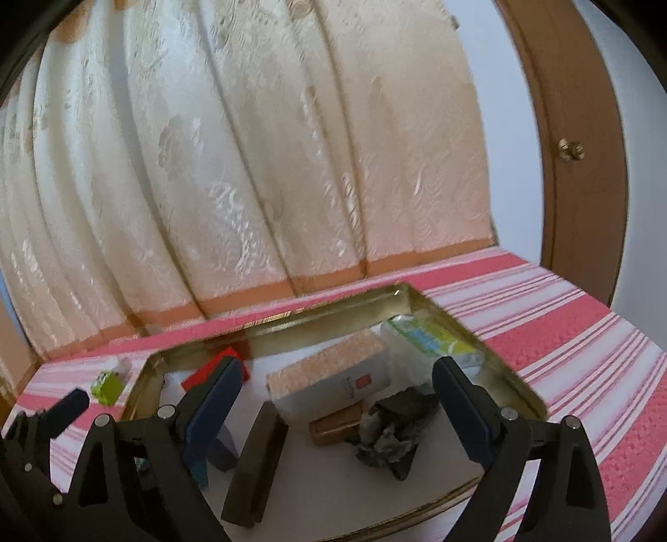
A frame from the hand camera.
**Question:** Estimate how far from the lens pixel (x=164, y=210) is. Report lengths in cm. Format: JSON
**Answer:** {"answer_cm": 30.1}

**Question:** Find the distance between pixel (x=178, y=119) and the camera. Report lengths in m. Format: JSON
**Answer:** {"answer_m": 0.234}

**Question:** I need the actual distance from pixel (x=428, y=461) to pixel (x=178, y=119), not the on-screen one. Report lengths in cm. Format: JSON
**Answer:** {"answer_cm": 43.8}

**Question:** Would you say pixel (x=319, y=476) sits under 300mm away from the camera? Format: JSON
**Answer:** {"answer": true}

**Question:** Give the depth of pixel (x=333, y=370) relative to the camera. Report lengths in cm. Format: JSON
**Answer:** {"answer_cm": 14.6}

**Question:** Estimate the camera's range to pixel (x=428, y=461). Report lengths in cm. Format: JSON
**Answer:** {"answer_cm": 12.8}

